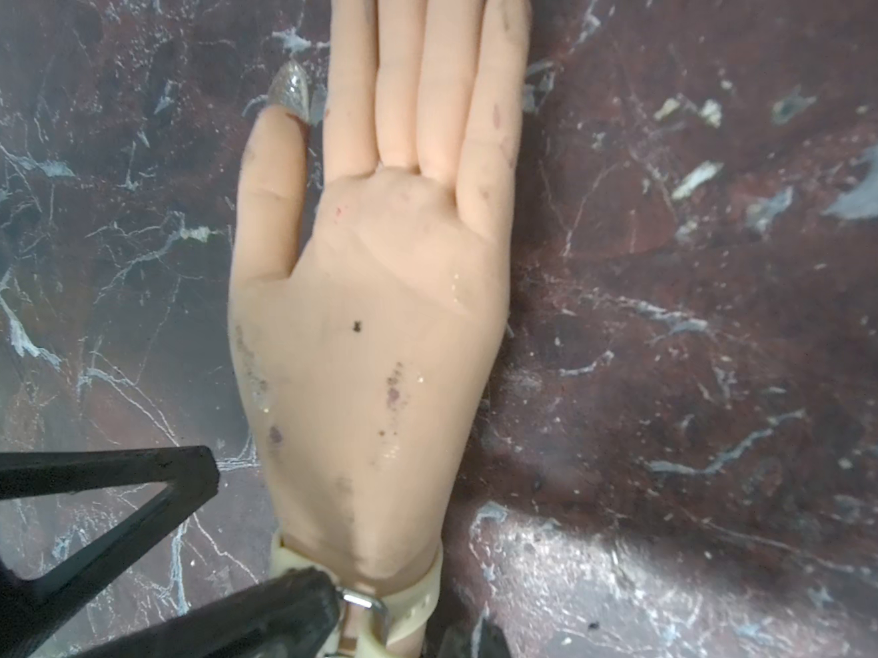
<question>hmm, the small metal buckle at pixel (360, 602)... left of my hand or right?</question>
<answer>left</answer>
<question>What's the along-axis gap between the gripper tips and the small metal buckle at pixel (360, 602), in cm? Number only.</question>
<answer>1.7</answer>
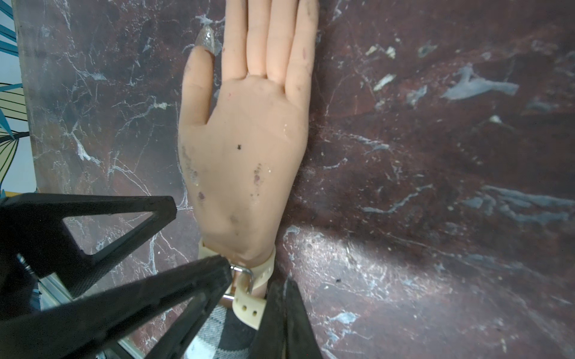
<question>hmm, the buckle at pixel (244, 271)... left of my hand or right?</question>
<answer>left</answer>
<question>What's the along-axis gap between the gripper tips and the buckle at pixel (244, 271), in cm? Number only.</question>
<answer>1.8</answer>
